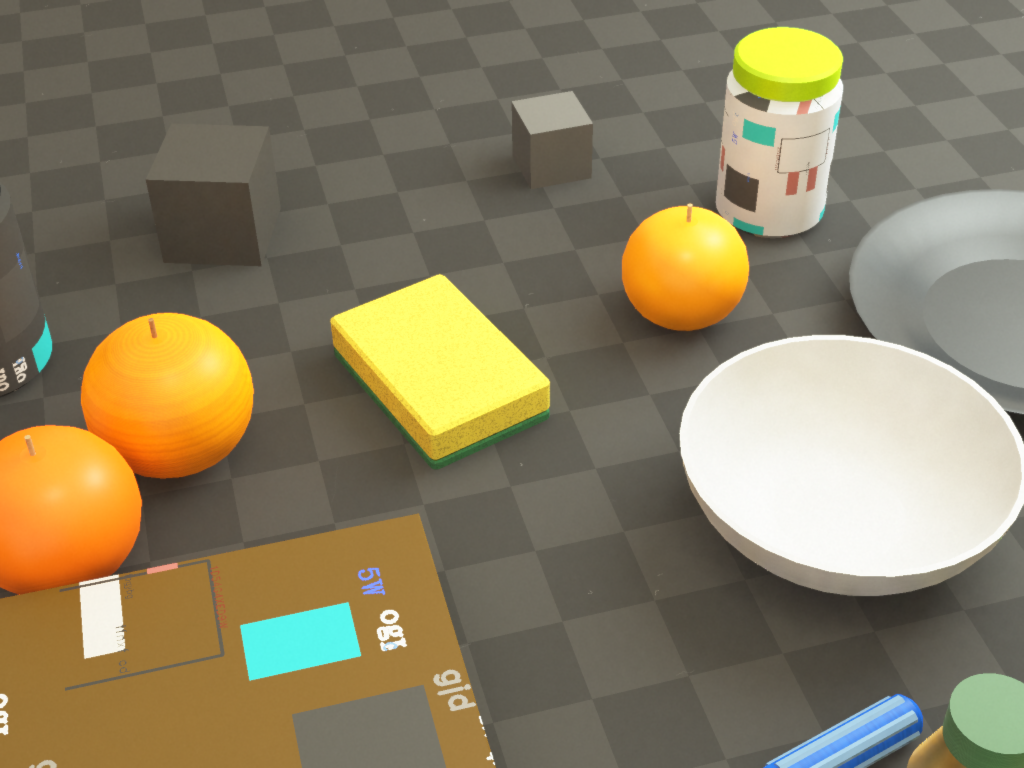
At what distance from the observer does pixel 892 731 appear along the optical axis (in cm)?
59.2

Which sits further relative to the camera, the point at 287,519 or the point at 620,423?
the point at 620,423

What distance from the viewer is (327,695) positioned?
590 millimetres

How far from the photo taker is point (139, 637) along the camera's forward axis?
2.010 ft

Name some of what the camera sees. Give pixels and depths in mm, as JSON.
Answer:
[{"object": "sponge", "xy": [440, 370], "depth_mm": 744}, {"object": "jar", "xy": [779, 132], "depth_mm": 812}]

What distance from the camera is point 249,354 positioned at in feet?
2.61

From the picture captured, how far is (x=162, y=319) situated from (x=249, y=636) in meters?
0.17

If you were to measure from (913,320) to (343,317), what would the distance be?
0.998 feet

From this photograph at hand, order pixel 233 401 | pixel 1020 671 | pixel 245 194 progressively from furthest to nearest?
pixel 245 194
pixel 233 401
pixel 1020 671

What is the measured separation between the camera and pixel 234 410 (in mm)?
699

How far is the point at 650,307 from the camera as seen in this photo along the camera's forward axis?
30.66 inches

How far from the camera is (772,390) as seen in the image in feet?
2.40

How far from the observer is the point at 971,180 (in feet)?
2.98

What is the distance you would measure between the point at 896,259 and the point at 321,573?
38.2 centimetres

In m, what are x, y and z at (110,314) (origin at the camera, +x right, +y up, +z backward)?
(-0.222, 0.038, -0.823)

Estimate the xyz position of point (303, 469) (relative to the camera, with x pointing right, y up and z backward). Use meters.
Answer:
(-0.102, -0.042, -0.731)

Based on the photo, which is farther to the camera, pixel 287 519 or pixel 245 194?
pixel 245 194

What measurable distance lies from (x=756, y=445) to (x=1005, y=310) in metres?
0.18
